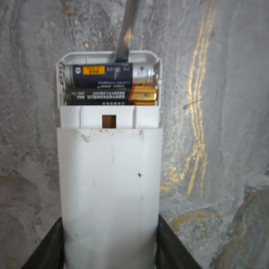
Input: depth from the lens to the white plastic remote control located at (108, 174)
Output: 7.1 centimetres.
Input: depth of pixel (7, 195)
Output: 8.6 centimetres.
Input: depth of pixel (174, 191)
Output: 10.0 centimetres.
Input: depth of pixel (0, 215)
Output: 8.7 centimetres.
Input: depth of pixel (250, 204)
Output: 10.7 centimetres.
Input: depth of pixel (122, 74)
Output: 7.5 centimetres.
